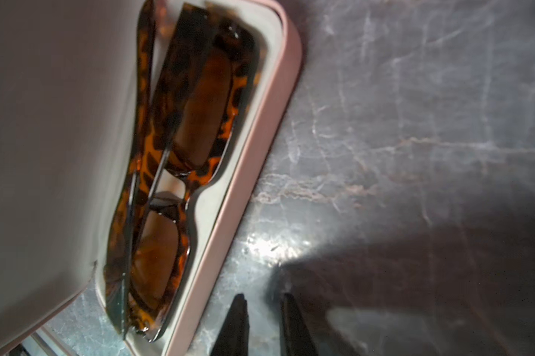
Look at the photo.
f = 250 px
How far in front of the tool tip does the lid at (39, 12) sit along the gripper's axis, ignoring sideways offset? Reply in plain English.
Still 3.1 cm.
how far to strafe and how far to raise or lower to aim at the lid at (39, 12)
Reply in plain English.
Jog 7.4 cm to the left and 9.4 cm up.
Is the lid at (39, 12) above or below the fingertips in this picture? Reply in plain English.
In the picture, the lid at (39, 12) is above the fingertips.
